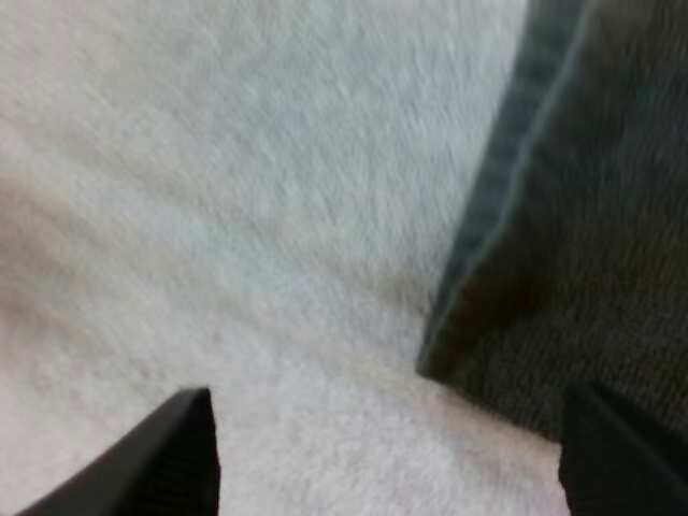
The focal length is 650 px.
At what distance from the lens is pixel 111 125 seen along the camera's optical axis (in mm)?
246

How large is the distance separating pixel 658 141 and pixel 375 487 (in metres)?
0.14

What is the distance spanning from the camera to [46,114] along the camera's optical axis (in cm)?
26.0

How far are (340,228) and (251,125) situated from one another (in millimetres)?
47

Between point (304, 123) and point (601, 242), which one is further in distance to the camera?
point (304, 123)

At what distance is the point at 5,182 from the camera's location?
27.4 cm

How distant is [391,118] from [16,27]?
16.4 centimetres

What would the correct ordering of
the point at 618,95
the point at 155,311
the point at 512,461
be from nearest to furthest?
1. the point at 618,95
2. the point at 512,461
3. the point at 155,311

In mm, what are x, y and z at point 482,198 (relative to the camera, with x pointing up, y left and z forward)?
(20, -38, 190)

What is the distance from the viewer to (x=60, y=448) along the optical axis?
27.9cm

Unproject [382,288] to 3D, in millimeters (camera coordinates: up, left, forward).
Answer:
(-7, -10, 209)

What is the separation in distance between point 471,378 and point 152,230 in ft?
0.42

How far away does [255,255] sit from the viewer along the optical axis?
0.23m

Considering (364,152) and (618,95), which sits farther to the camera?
(364,152)

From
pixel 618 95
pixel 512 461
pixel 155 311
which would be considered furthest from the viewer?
pixel 155 311

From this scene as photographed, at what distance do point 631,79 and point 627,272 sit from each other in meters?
0.05

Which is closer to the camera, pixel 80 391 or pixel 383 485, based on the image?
pixel 383 485

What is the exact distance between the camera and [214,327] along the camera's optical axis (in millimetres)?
239

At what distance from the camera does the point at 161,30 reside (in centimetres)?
23.1

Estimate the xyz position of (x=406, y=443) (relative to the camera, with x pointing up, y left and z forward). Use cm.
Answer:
(-5.7, -1.8, 21.3)

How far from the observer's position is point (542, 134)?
178 millimetres

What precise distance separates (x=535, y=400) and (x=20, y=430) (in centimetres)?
22.3

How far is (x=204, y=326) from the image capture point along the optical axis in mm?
240
